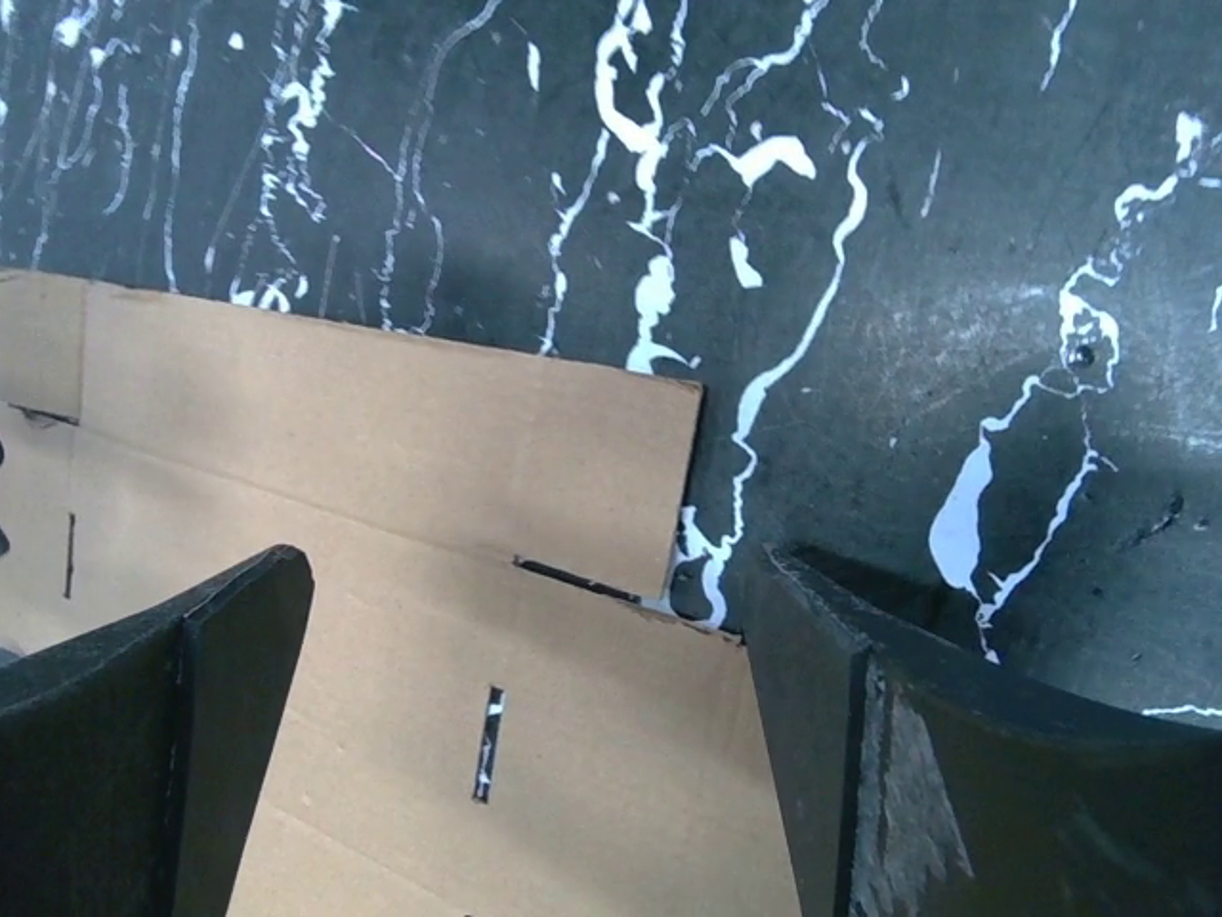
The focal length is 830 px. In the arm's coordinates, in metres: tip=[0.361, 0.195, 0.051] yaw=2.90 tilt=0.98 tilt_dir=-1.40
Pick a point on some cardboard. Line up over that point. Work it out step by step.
Cardboard: pixel (422, 457)
Spot straight below the gripper: (612, 545)
Error right in the picture ~ -0.052 m
Error up in the picture ~ 0.019 m
Picture right, in the arm's axes = (cos(yaw), sin(yaw)) = (cos(2.90), sin(2.90)) = (-0.971, 0.239)
Picture up, in the arm's axes = (-sin(yaw), cos(yaw)) = (-0.239, -0.971)
Move = error right * picture right + error up * picture up = -0.052 * (-0.971, 0.239) + 0.019 * (-0.239, -0.971) = (0.046, -0.031) m
New position = tip + move = (0.361, 0.195) + (0.046, -0.031) = (0.407, 0.164) m
Length of the move = sqrt(0.046**2 + (-0.031)**2) = 0.055 m
Lined up before moving (within 0.02 m)? 0.055 >= 0.02, so no
